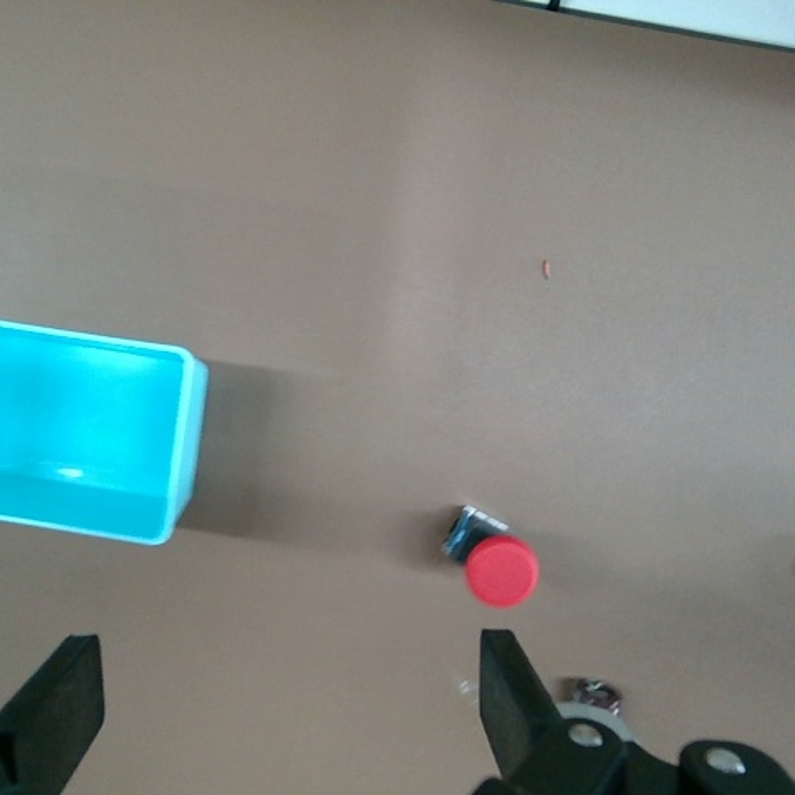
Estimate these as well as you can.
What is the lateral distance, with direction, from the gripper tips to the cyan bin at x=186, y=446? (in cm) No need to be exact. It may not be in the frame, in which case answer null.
7 centimetres left
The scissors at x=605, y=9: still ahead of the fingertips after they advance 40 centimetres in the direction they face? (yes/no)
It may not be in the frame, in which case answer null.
null
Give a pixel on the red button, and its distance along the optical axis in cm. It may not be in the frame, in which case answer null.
x=501, y=568, 34 centimetres
